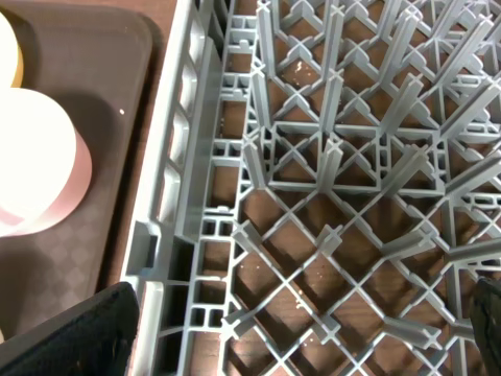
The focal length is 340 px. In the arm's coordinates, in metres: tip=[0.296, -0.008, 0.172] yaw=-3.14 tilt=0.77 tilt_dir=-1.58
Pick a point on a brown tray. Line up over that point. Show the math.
Brown tray: pixel (93, 84)
Going straight down, the gripper lands at: (295, 308)
Gap right in the image ~ -0.198 m
Gap up in the image ~ 0.201 m
Image right, in the arm's axes = (cos(yaw), sin(yaw)) = (cos(-3.14), sin(-3.14)) = (-1.000, -0.002)
Image up, in the arm's axes = (-sin(yaw), cos(yaw)) = (0.002, -1.000)
Move = gap right * image right + gap up * image up = -0.198 * (-1.000, -0.002) + 0.201 * (0.002, -1.000) = (0.198, -0.201) m
Target = tip + move = (0.296, -0.008) + (0.198, -0.201) = (0.494, -0.209) m
Length of the move = sqrt(0.198**2 + (-0.201)**2) = 0.282 m
Lined up to begin with (within 0.02 m)? 0.282 >= 0.02, so no
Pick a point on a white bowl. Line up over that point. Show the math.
White bowl: pixel (24, 161)
Going straight down, the gripper lands at: (295, 308)
Gap right in the image ~ -0.239 m
Gap up in the image ~ 0.117 m
Image right, in the arm's axes = (cos(yaw), sin(yaw)) = (cos(-3.14), sin(-3.14)) = (-1.000, -0.002)
Image up, in the arm's axes = (-sin(yaw), cos(yaw)) = (0.002, -1.000)
Move = gap right * image right + gap up * image up = -0.239 * (-1.000, -0.002) + 0.117 * (0.002, -1.000) = (0.239, -0.117) m
Target = tip + move = (0.296, -0.008) + (0.239, -0.117) = (0.535, -0.125) m
Length of the move = sqrt(0.239**2 + (-0.117)**2) = 0.266 m
Lined up to begin with (within 0.02 m)? 0.266 >= 0.02, so no
